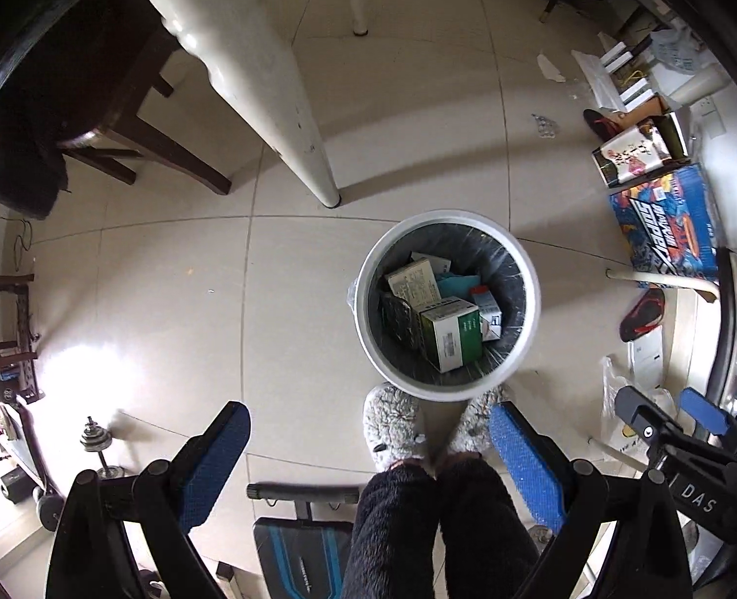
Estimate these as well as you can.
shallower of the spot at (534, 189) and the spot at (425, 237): spot at (425, 237)
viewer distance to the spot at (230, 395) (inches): 26
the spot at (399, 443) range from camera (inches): 21
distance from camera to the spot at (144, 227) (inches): 26
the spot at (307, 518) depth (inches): 24
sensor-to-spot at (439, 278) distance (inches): 19
